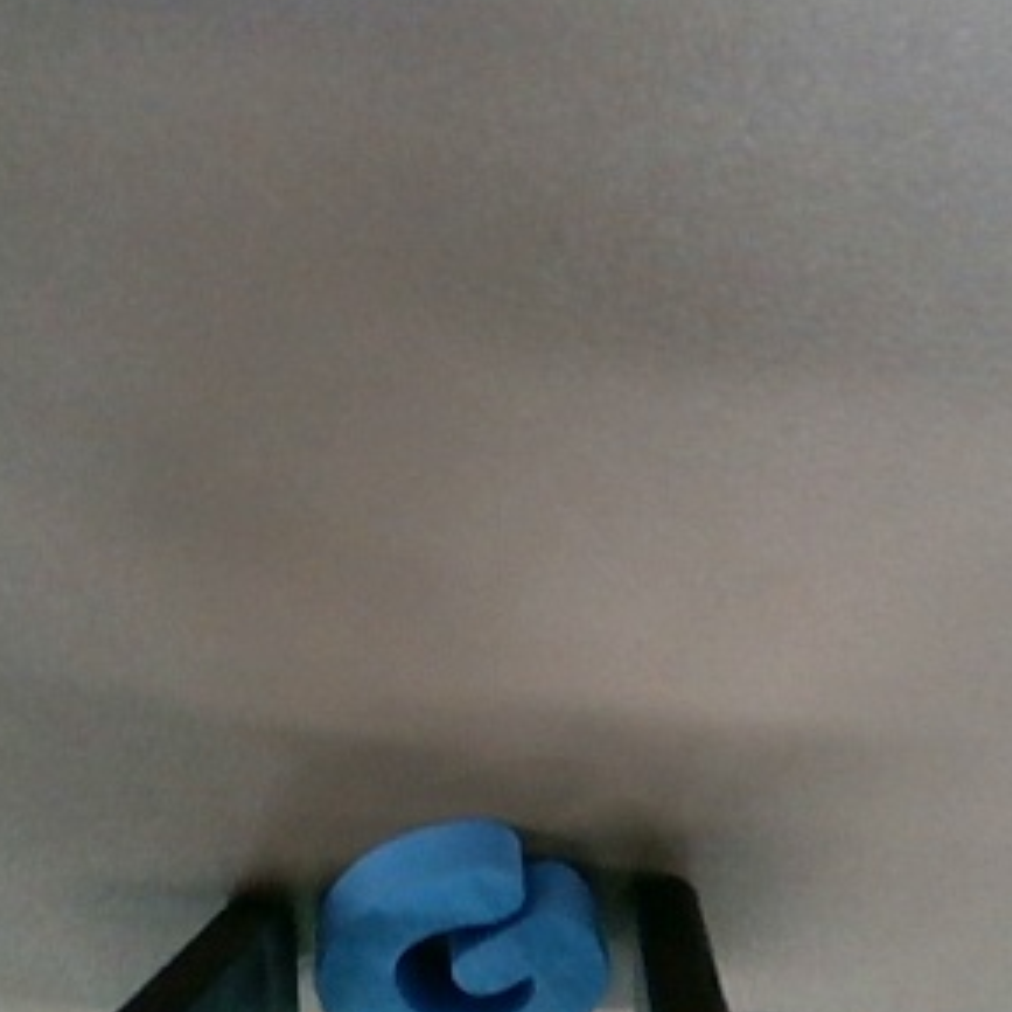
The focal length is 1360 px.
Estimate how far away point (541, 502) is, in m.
0.13
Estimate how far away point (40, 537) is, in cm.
12.7
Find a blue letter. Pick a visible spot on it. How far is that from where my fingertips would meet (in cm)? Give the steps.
Where the fingertips would meet: at (454, 947), depth ~ 16.4 cm
Blue letter: at (460, 947), depth ~ 14.5 cm
Forward = object depth - fingertip depth = 14.5 - 16.4 = -1.9 cm
Right of the fingertips ~ 0.2 cm
Down from the fingertips ~ -0.7 cm
Total distance = sqrt(forward**2 + right**2 + down**2) = sqrt((-1.9)**2 + 0.2**2 + (-0.7)**2) = 2.0 cm
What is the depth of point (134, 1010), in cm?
12.7
